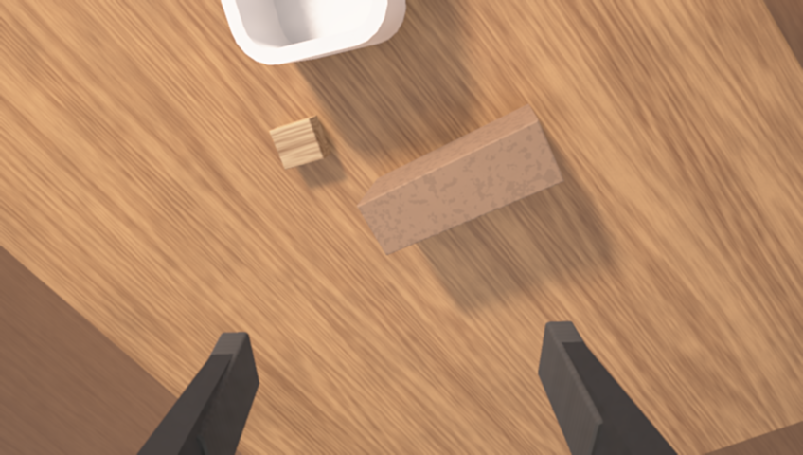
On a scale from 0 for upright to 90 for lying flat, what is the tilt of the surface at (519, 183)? 90 degrees
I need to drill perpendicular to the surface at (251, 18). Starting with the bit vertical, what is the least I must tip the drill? 90 degrees
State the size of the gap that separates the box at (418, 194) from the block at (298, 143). 37 mm
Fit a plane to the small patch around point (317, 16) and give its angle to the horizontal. 0 degrees
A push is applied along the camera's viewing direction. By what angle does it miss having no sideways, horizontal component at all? 26 degrees
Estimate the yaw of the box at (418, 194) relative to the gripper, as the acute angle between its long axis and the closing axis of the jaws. 28 degrees
